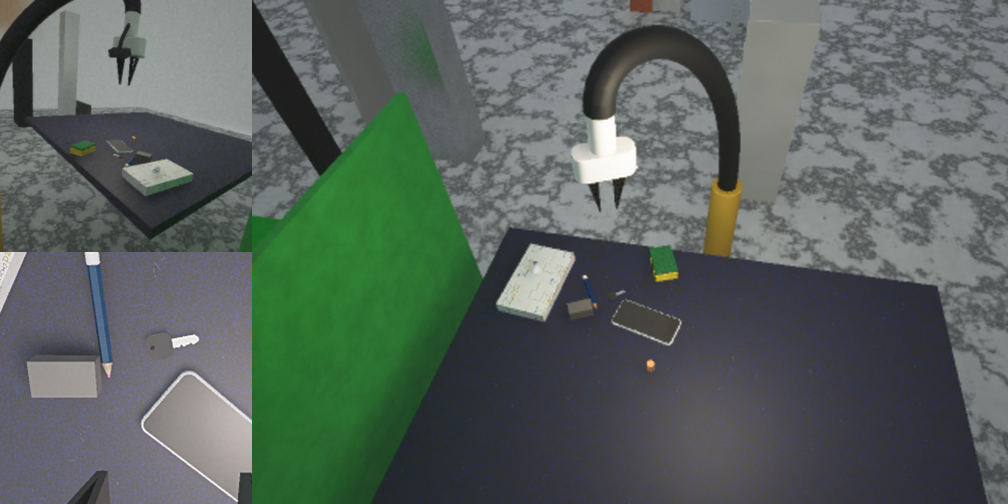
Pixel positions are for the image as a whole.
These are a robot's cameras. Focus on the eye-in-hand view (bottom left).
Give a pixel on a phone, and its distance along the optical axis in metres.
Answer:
(217,437), 0.383 metres

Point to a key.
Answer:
(167,345)

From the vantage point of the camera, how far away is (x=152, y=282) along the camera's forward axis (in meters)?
0.362

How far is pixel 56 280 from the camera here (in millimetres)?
371

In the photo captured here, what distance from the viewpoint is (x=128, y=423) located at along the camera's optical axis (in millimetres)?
398

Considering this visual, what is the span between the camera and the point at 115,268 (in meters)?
0.363

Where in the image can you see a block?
[64,375]

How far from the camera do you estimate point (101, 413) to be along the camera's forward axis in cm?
39.8

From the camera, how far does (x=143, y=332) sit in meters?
0.374

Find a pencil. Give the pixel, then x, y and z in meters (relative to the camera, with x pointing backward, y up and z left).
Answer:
(99, 308), at (-0.362, 0.057, 0.021)
